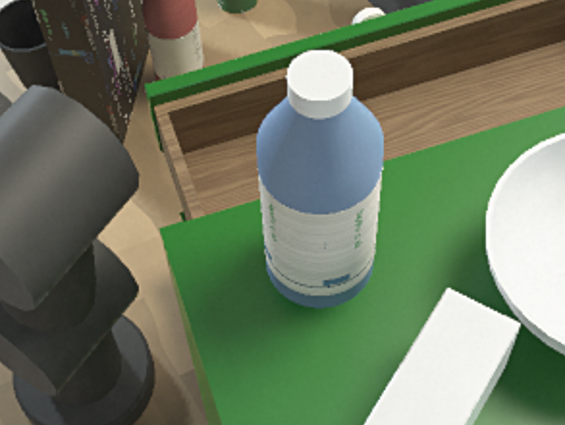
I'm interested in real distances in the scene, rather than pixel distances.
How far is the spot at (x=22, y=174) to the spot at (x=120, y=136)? Around 53.1 centimeters.
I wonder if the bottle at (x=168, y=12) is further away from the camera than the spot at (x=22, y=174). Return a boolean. True
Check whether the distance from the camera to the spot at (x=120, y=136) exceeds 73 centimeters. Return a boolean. True
